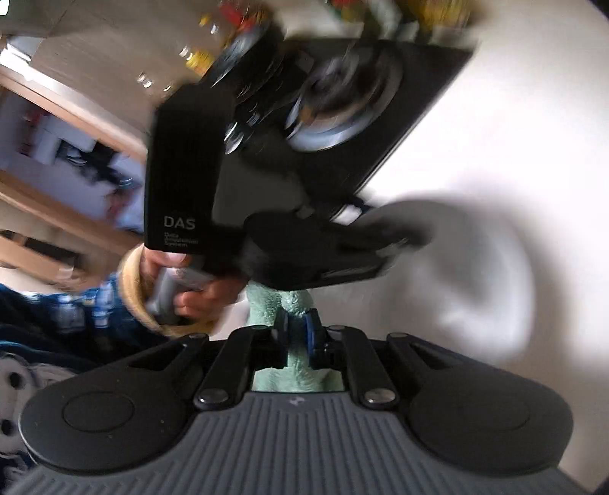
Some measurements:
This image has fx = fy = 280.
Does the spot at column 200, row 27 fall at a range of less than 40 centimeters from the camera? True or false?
false
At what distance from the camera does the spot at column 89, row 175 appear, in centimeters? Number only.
245.3
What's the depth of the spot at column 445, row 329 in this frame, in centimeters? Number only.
19.4
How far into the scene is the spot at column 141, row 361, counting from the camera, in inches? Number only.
2.7
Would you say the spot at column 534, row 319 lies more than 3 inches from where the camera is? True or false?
true
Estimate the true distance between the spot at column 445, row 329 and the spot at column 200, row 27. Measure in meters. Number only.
1.131
